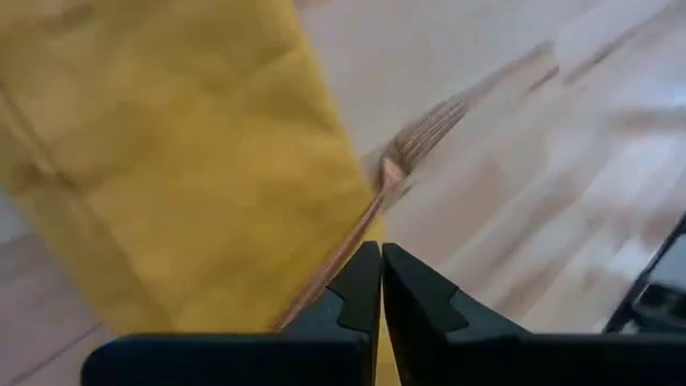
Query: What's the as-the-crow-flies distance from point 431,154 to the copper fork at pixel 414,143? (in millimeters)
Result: 15 mm
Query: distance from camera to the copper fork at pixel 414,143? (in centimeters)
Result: 20.6 cm
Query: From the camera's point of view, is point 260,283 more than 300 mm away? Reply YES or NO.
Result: NO
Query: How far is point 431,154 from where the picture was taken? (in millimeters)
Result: 214 mm
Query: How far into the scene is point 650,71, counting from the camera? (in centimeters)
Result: 33.9 cm
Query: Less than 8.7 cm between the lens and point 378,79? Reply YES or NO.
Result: NO
